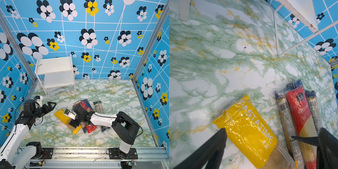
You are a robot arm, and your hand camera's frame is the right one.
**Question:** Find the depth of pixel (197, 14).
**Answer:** 24.2 centimeters.

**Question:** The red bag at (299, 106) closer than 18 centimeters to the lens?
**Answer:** No.

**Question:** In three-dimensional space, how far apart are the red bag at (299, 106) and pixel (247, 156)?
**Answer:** 18.9 centimeters.

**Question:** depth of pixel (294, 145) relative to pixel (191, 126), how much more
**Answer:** 8.4 centimeters.

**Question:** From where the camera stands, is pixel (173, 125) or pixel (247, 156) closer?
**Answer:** Pixel (173, 125).

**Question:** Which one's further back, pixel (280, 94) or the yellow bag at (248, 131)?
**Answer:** Pixel (280, 94).

